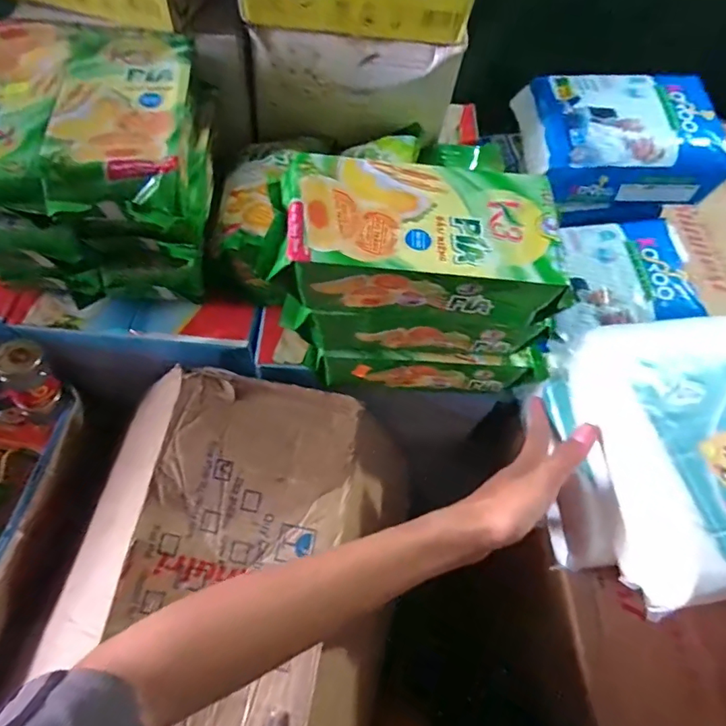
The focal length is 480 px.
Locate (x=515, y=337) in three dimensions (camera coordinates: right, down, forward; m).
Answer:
(0.132, -0.023, 0.432)

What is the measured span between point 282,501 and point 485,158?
0.51 metres

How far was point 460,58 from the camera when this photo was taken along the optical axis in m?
0.55

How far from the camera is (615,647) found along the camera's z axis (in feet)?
1.62

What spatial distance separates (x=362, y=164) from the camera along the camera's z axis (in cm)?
38.3

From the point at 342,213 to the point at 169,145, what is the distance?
6.75 inches

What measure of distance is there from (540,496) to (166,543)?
12.81 inches

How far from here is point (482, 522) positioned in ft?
1.27

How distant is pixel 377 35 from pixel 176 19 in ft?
0.70

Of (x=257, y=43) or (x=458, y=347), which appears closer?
(x=458, y=347)

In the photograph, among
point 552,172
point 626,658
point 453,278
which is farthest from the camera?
point 552,172

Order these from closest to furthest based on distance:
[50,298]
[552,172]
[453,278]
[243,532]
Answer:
[453,278]
[243,532]
[50,298]
[552,172]

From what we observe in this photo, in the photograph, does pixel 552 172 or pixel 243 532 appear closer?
pixel 243 532

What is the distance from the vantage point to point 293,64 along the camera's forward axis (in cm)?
53.2

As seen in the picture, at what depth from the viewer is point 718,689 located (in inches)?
19.06

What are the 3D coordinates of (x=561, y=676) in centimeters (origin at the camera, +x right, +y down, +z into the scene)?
(19.2, 30.7, 49.1)

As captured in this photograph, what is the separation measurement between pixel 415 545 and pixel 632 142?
1.735 ft

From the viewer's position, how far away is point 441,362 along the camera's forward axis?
47.7 centimetres

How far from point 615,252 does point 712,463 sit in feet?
1.09

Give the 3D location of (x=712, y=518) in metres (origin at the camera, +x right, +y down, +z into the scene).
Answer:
(0.232, 0.103, 0.340)

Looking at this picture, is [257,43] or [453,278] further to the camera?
[257,43]

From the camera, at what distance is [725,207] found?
2.548 feet

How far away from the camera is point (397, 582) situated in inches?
14.94
